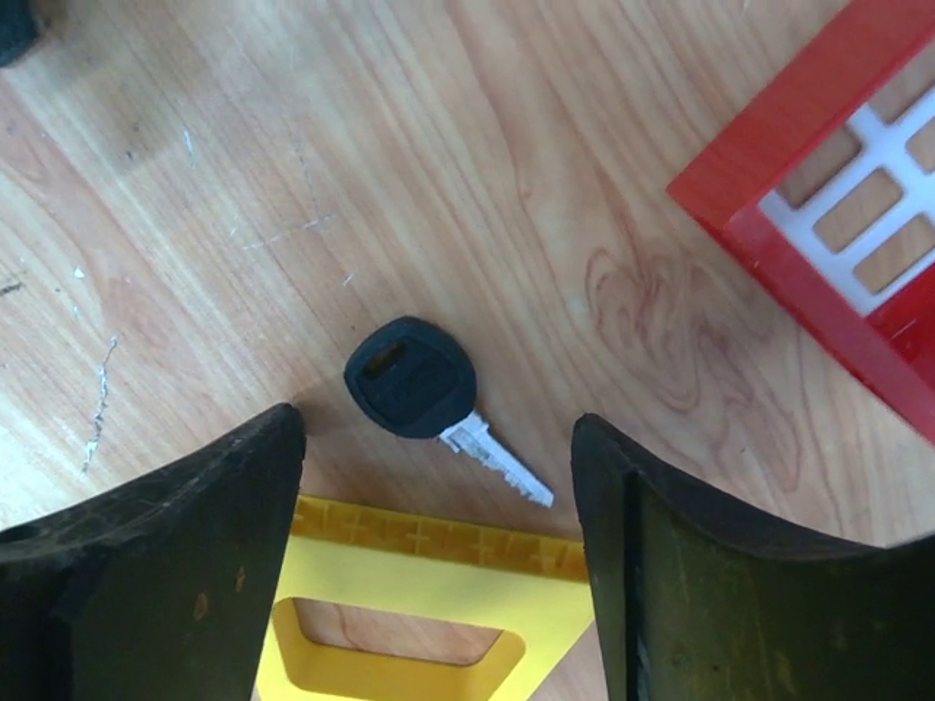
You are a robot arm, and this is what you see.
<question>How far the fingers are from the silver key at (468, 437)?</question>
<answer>0.9 cm</answer>
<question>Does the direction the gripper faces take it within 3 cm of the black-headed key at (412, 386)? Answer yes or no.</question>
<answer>Yes</answer>
